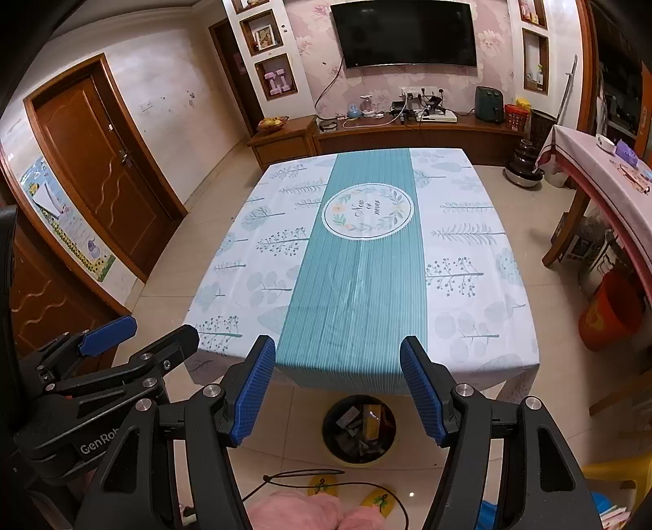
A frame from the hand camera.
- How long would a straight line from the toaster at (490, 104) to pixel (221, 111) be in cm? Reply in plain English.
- Close to 323 cm.
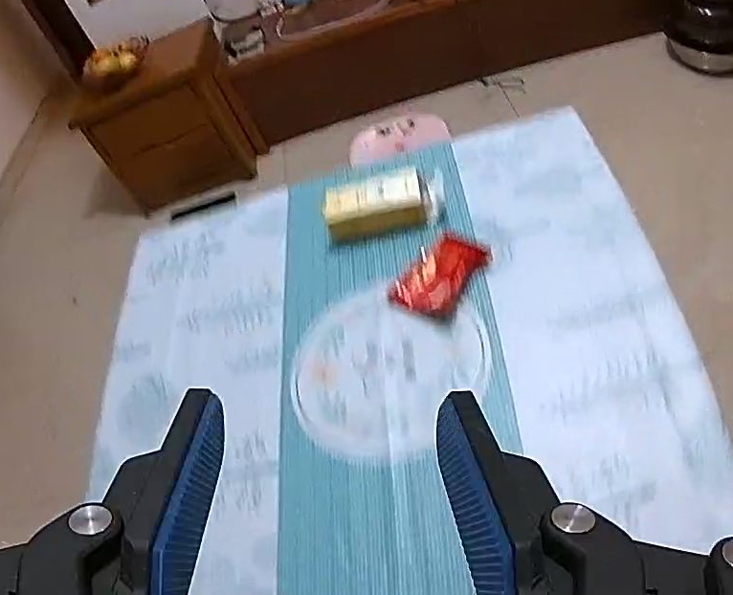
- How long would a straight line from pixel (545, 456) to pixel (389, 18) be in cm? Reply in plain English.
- Close to 160 cm.
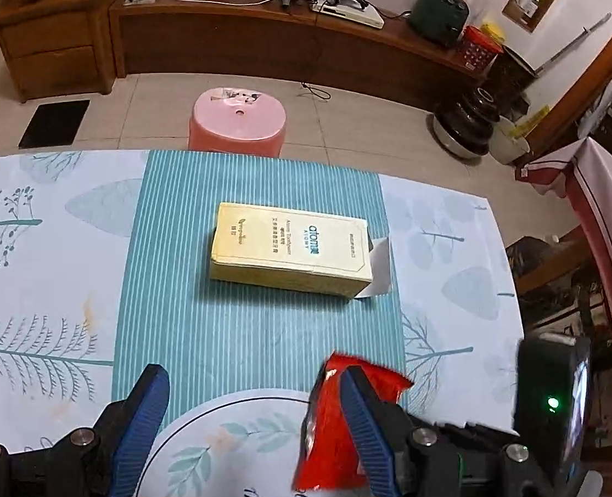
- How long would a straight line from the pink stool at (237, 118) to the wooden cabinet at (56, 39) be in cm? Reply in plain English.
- Close to 91 cm.
